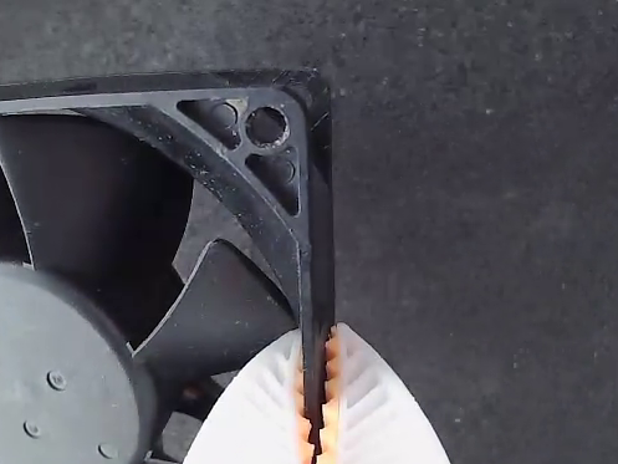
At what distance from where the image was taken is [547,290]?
7.32 inches

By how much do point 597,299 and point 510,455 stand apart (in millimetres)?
58

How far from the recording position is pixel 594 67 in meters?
0.168

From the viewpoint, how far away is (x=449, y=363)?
0.647 ft

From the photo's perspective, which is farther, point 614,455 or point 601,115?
point 614,455

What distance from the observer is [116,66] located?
0.198 meters

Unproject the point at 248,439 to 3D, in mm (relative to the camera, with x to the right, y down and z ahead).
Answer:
(-11, 38, 120)

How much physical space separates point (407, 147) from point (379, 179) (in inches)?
0.47

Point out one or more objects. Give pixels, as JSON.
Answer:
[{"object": "fan", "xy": [90, 294]}]

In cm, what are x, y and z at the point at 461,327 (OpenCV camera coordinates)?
(4.4, 2.8, 19.4)

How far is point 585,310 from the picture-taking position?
0.606 feet

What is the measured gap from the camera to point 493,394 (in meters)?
0.196

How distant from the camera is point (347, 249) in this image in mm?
195

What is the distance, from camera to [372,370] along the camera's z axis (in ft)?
0.446

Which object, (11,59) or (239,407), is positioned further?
(11,59)

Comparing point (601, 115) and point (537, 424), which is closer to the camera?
point (601, 115)

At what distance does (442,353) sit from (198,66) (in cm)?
11.0

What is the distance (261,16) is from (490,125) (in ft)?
0.230
